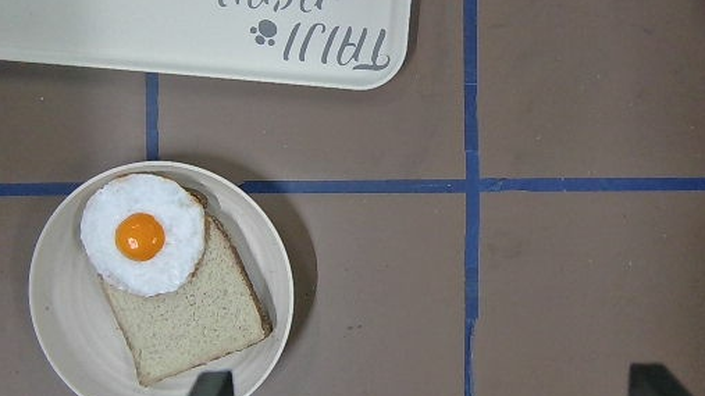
> In reach or out of reach: with a 30 cm straight-line reach from the fingertips, is the bread within reach? Answer yes or no.
no
> Would the fingertips end up short of the plate @ [78, 335] if the gripper moved forward exactly 60 cm? Answer yes or no.
no
> right or left: where does the plate @ [78, 335] have to go to get to the bread?
right
